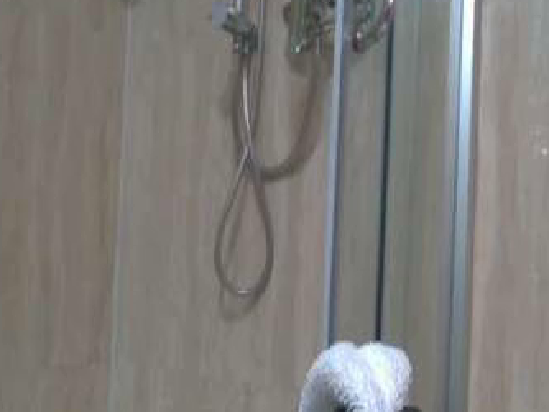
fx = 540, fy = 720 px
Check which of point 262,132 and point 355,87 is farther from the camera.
Point 262,132.
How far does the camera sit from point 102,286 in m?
1.33 meters.
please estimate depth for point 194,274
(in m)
1.23 meters.
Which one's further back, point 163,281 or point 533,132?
Point 163,281.
